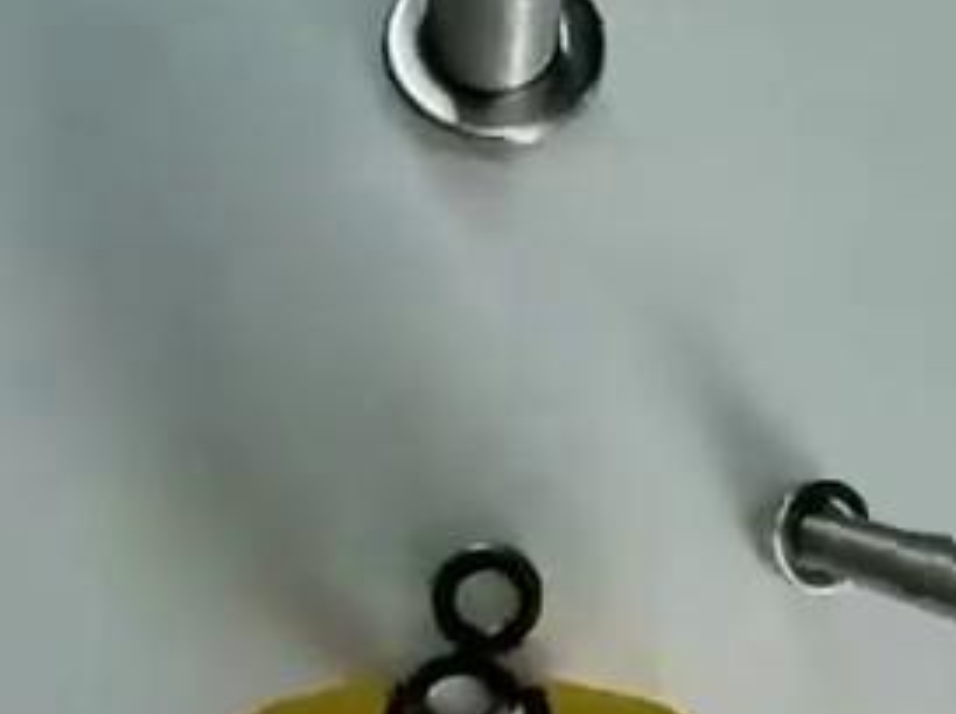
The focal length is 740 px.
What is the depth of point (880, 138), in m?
0.126
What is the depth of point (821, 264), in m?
0.125
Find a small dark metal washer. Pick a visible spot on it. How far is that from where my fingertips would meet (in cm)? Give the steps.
Where the fingertips would meet: pixel (508, 662), depth ≈ 12.8 cm
Small dark metal washer: pixel (481, 561), depth ≈ 12.2 cm
Forward = object depth − fingertip depth = 12.2 − 12.8 = -0.6 cm
Right of the fingertips ≈ -0.5 cm
Down from the fingertips ≈ -2.1 cm
Total distance = √(forward² + right² + down²) = √((-0.6)² + (-0.5)² + (-2.1)²) = 2.2 cm
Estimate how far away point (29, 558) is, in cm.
12.8
